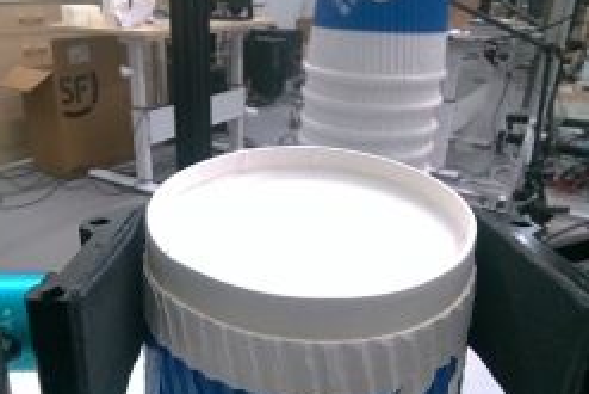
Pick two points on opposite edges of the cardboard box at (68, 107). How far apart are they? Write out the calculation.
True span ~ 62.5 cm
Opposite edges: (61, 39), (75, 174)
Span in the image = sqrt((75 - 61)**2 + (174 - 39)**2) = 136 px
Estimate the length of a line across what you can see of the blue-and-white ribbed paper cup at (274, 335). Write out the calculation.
True span ~ 5.1 cm
Opposite edges: (151, 335), (466, 335)
Span in the image = 466 - 151 = 315 px
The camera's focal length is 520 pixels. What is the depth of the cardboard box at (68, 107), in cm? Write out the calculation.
Distance from the camera = focal length * true span / span in the image = 520 * 62.5 / 136 = 239.0 cm
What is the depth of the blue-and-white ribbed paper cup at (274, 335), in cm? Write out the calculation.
Distance from the camera = focal length * true span / span in the image = 520 * 5.1 / 315 = 8.4 cm
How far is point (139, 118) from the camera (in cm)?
225.5
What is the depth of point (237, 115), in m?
2.771
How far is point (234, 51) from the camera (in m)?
2.834
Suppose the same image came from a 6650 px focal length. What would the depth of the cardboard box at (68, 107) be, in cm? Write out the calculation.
Distance from the camera = focal length * true span / span in the image = 6650 * 62.5 / 136 = 3056.1 cm
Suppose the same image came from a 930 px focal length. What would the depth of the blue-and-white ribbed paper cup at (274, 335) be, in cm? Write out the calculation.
Distance from the camera = focal length * true span / span in the image = 930 * 5.1 / 315 = 15.1 cm
